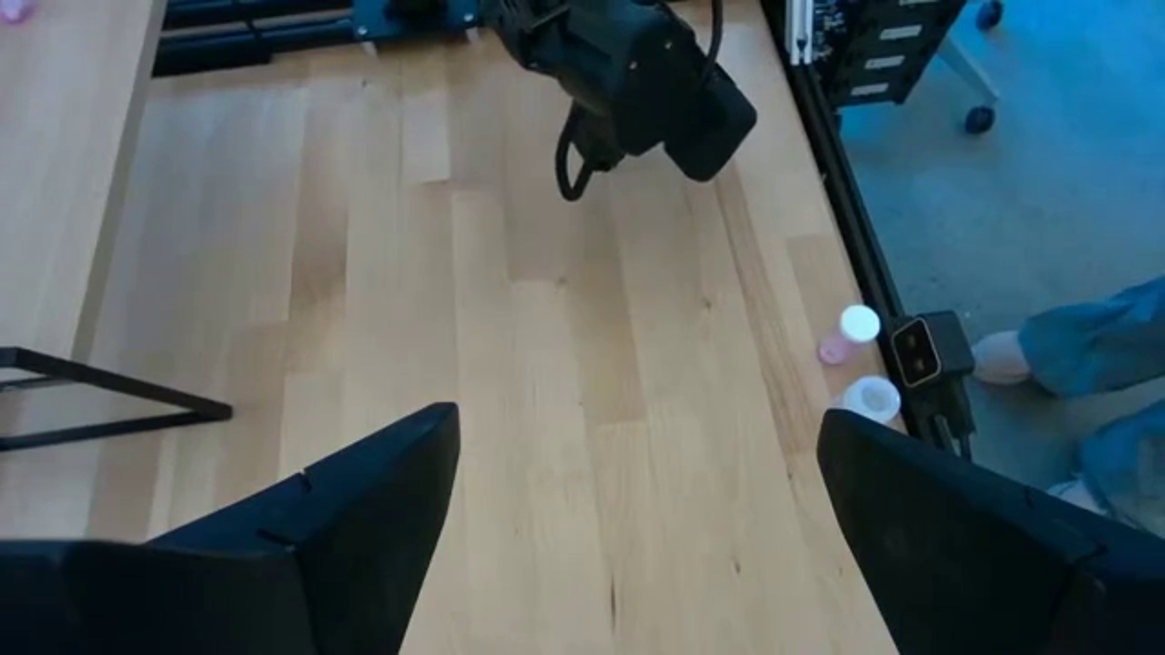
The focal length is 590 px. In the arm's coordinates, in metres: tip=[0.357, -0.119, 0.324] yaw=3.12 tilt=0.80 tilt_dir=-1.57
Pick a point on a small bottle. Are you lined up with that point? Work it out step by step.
Small bottle: pixel (860, 326)
Going straight down, the gripper lands at: (617, 568)
Offset right in the picture ≈ 0.168 m
Offset up in the picture ≈ 0.149 m
Picture right, in the arm's axes = (cos(yaw), sin(yaw)) = (cos(3.12), sin(3.12)) = (-1.000, 0.022)
Picture up, in the arm's axes = (-sin(yaw), cos(yaw)) = (-0.022, -1.000)
Move = offset right * picture right + offset up * picture up = 0.168 * (-1.000, 0.022) + 0.149 * (-0.022, -1.000) = (-0.171, -0.145) m
Target = tip + move = (0.357, -0.119) + (-0.171, -0.145) = (0.186, -0.264) m
Distance to move = sqrt((-0.171)^2 + (-0.145)^2) = 0.224 m
Lined up (within 0.02 m)? 0.224 >= 0.02, so no
